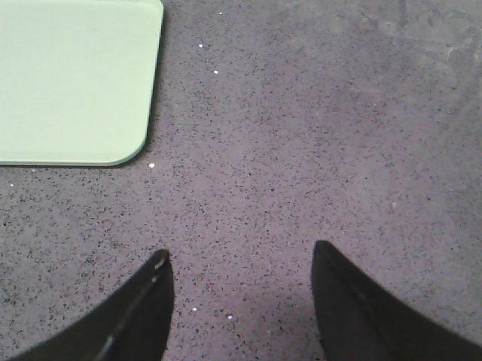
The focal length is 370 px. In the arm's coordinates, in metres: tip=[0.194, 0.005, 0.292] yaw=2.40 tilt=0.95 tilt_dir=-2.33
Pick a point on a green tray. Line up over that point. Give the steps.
Green tray: at (77, 58)
Where the gripper would land: (244, 357)
Offset right in the picture ≈ -0.184 m
Offset up in the picture ≈ 0.306 m
Picture right, in the arm's axes = (cos(yaw), sin(yaw)) = (cos(2.40), sin(2.40)) = (-0.737, 0.675)
Picture up, in the arm's axes = (-sin(yaw), cos(yaw)) = (-0.675, -0.737)
Move = offset right · picture right + offset up · picture up = -0.184 · (-0.737, 0.675) + 0.306 · (-0.675, -0.737) = (-0.071, -0.350) m
Target = tip + move = (0.194, 0.005) + (-0.071, -0.350) = (0.123, -0.345) m
Distance to move = √((-0.071)² + (-0.350)²) = 0.357 m
Lined up before the move (within 0.02 m)? 0.357 ≥ 0.02, so no
